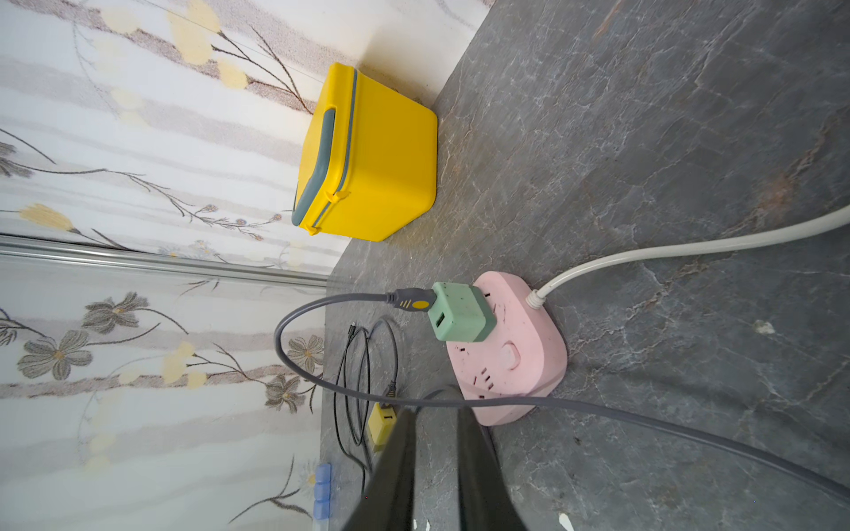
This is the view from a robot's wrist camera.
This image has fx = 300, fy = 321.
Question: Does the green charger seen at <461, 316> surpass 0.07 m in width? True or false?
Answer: False.

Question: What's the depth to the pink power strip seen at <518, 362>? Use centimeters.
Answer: 21.0 cm.

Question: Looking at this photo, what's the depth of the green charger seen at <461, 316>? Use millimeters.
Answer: 214 mm.

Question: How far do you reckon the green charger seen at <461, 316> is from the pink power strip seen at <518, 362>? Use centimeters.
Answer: 4.9 cm.

